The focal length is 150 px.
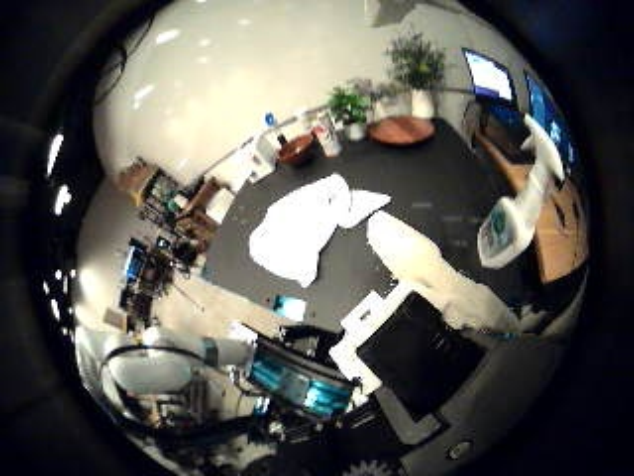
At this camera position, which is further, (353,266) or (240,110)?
(240,110)

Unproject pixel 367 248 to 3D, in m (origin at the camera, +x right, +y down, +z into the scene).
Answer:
(0.120, 0.030, 0.339)

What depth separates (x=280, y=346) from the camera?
1.251 ft

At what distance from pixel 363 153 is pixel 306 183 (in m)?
0.252

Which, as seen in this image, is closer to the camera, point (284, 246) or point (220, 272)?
point (284, 246)

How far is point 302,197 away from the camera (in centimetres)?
42.7

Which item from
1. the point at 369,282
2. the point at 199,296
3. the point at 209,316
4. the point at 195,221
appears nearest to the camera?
the point at 369,282

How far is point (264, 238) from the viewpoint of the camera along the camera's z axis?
1.598 ft

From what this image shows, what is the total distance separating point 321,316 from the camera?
1.013ft

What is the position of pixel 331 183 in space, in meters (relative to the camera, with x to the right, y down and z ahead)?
(0.043, -0.142, 0.391)

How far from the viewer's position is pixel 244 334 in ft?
1.394

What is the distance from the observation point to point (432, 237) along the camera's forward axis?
0.282 meters

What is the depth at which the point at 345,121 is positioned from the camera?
527 millimetres

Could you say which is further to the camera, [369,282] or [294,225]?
[294,225]

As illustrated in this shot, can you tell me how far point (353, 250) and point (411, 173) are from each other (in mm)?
299

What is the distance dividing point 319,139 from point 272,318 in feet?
4.439

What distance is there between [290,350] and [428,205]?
1.804 ft

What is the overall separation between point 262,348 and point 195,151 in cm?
164.8

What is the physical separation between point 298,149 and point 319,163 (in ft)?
0.613

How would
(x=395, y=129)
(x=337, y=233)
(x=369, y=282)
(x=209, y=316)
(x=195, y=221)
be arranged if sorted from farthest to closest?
(x=209, y=316)
(x=195, y=221)
(x=395, y=129)
(x=337, y=233)
(x=369, y=282)

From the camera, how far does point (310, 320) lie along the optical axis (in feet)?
1.034

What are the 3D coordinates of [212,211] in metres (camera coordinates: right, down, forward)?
(-0.855, -0.207, 1.093)

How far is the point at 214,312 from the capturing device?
153.3 centimetres
